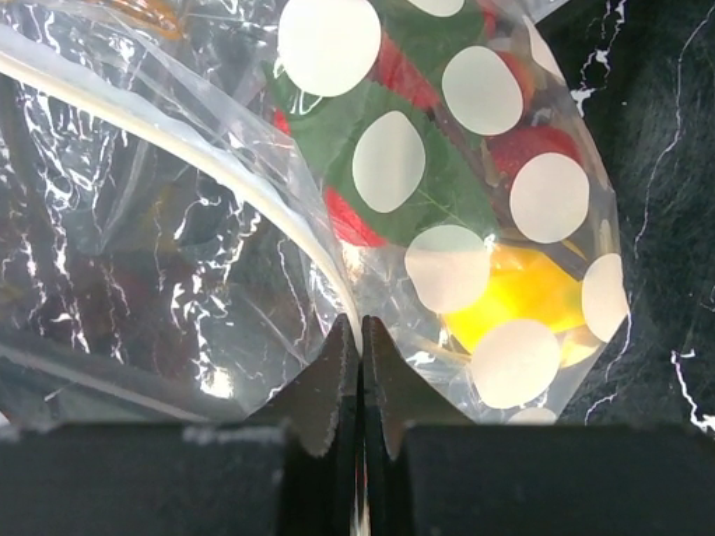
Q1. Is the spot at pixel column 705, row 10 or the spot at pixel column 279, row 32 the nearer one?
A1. The spot at pixel column 279, row 32

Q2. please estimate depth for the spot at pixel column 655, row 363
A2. 28.5 centimeters

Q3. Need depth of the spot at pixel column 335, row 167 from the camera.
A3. 16.1 centimeters

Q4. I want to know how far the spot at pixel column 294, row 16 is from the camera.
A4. 15.9 centimeters

